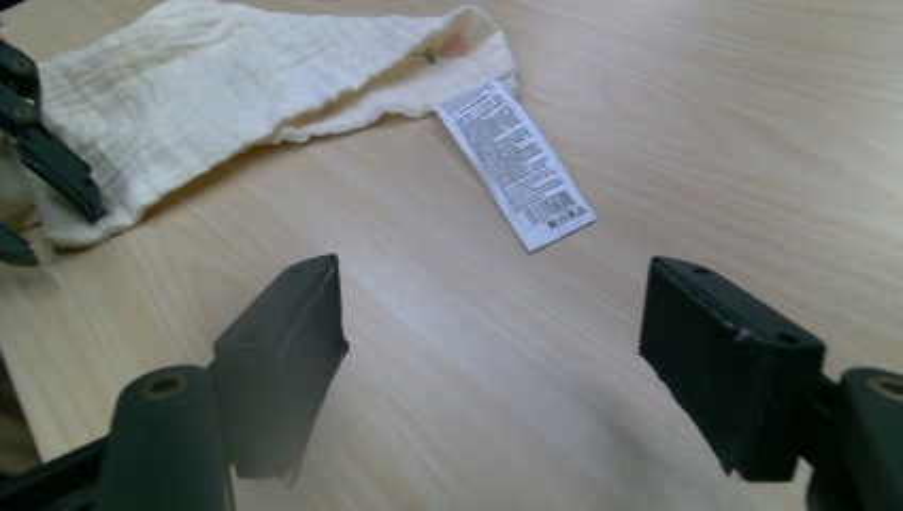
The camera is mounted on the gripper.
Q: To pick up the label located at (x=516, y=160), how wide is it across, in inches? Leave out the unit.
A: 1.1
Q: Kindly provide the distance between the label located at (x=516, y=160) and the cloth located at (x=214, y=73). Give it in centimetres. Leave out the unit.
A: 19.3
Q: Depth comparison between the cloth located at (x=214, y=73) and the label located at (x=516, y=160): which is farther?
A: cloth
